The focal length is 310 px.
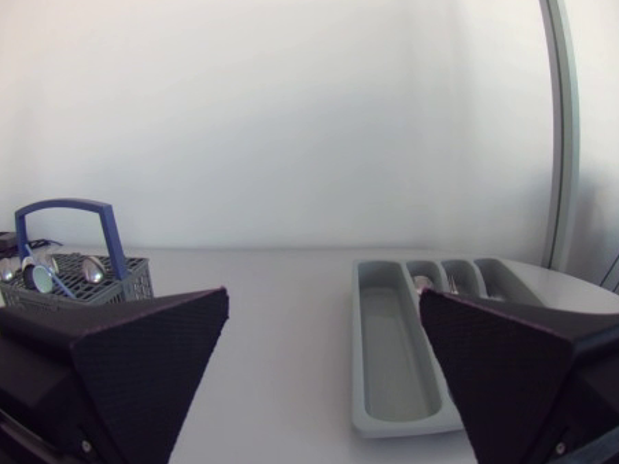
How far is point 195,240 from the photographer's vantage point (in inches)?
33.20

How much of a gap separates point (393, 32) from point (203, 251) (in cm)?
77.5

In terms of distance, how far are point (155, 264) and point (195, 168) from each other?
0.28 meters

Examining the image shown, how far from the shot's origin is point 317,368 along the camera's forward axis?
1.151 feet

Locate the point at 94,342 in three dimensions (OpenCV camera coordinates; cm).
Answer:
(-3.9, 2.0, 4.3)

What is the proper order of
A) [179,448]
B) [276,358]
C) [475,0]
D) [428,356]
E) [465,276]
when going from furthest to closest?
1. [475,0]
2. [465,276]
3. [276,358]
4. [428,356]
5. [179,448]

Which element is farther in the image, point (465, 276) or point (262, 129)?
point (262, 129)

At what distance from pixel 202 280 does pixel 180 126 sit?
0.43 metres

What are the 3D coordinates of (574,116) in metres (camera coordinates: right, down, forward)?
(0.574, -0.246, 0.460)

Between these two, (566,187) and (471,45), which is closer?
(566,187)

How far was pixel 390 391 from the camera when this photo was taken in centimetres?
30.0

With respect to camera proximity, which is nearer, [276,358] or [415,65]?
[276,358]

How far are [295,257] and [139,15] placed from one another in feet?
2.85

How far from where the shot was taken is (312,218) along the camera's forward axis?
0.81 meters

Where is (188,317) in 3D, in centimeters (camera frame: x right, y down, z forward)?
(-3.2, 2.3, 7.6)

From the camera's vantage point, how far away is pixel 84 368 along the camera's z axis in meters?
0.04

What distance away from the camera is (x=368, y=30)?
0.68m

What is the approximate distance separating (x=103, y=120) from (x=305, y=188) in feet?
2.20

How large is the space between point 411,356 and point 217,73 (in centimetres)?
77.9

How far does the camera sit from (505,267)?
47.3 cm

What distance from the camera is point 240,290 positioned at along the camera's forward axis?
57.6 cm

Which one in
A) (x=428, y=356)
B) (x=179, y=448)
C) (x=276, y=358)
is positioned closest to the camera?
(x=179, y=448)

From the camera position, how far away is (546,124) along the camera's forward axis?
70.1cm
